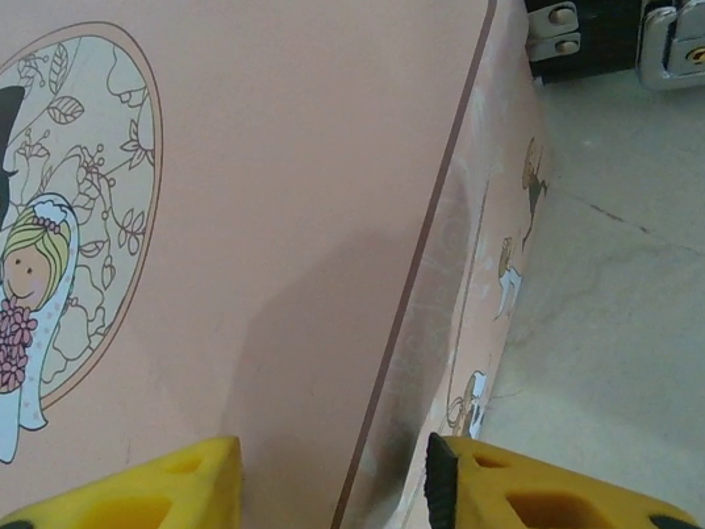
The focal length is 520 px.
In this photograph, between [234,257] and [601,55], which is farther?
[601,55]

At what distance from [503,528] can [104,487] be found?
0.053 meters

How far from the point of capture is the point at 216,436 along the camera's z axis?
0.097 m

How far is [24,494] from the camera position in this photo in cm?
12.0

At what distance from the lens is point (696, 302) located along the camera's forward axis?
140 millimetres

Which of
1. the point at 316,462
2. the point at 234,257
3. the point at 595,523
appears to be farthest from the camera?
the point at 234,257

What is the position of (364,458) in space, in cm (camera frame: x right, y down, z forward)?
(0.2, 3.2, 8.5)

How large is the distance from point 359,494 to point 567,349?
92 mm

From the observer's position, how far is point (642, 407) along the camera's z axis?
0.461 ft

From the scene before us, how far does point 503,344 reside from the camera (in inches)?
6.09

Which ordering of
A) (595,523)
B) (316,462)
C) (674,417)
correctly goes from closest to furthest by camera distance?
(595,523)
(316,462)
(674,417)

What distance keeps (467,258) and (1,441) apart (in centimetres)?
12.4

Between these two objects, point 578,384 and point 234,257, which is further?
point 578,384

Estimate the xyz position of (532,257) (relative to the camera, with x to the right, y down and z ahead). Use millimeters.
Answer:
(55, -2, 162)

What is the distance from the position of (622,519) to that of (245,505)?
0.059m

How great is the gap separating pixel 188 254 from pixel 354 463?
0.193ft

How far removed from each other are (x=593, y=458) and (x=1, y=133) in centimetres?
20.2

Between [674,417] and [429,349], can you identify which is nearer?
[429,349]

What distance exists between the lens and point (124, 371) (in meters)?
0.112

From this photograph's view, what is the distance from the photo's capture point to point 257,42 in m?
0.122

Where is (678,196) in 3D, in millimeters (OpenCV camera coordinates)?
(91, -19, 148)

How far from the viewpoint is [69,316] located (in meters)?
0.125

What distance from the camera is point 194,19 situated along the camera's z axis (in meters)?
0.133
